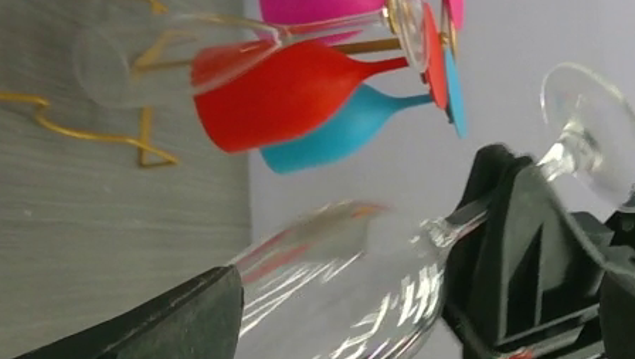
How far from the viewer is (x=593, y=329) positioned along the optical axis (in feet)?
0.883

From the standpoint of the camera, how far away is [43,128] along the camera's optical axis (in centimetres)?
56.3

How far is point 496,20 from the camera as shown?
0.819 meters

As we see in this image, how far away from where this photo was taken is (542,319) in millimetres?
255

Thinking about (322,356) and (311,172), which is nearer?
(322,356)

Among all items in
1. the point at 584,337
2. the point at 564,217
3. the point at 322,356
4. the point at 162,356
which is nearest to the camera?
the point at 162,356

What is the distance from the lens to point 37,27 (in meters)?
0.571

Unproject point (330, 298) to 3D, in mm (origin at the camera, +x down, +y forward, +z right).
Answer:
(39, 202, 5)

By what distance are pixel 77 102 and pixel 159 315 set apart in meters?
0.529

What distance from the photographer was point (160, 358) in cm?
11.0

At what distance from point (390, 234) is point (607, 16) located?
27.70 inches

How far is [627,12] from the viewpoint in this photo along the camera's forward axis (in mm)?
761

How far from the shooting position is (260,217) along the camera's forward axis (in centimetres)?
90.0

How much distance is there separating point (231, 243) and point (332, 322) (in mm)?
642

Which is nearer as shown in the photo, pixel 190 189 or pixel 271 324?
pixel 271 324

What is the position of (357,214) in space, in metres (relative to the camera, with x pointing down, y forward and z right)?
(0.013, 0.218, 0.015)

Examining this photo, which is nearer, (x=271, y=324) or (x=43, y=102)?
(x=271, y=324)

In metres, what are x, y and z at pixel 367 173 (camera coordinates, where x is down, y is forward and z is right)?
(-0.007, 0.856, 0.072)

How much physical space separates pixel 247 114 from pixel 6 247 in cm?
21.9

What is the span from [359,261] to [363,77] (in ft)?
0.884

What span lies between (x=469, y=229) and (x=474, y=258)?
0.68 inches

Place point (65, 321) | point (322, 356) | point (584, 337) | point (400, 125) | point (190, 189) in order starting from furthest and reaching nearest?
point (400, 125) → point (190, 189) → point (65, 321) → point (584, 337) → point (322, 356)

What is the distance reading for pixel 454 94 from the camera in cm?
48.7
